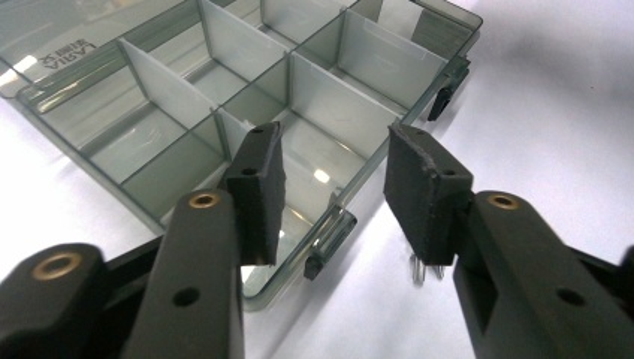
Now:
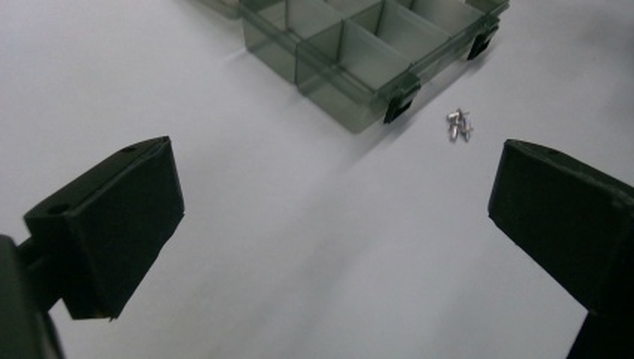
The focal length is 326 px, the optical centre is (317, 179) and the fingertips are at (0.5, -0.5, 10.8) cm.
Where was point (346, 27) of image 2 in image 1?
[221, 122]
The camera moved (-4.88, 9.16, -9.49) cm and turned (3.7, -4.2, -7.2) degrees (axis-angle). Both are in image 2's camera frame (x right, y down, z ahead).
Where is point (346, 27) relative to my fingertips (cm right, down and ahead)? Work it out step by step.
Same point in image 1: (221, 122)
Lens distortion: small
Corrected for the turn = (221, 122) rotated by (-3.7, 4.2, 7.2) degrees = (254, 135)
Parallax in y = 135 - 27 = 108 px
Pixels from centre = 135 - 179 = -44 px
Depth = (focal length · move down - pixels from centre · move ahead) / parallax = (326 · 9.16 - (-44) · (-9.49)) / 108 = (2986.16 - 417.56) / 108 = 2568.6 / 108 = 23.8 cm
Right of the camera = (x - centre x) · depth / focal length = (346 - 317) · 23.8 / 326 = 2.1 cm
Down from the camera = (y - centre y) · depth / focal length = (27 - 179) · 23.8 / 326 = -11.1 cm
Offset = (right, down, depth) - fingertips = (2.1, -11.1, 23.8) - (0.5, -0.5, 10.8) = (1.6, -10.6, 13.0) cm
Is that point where the fingertips would close? no
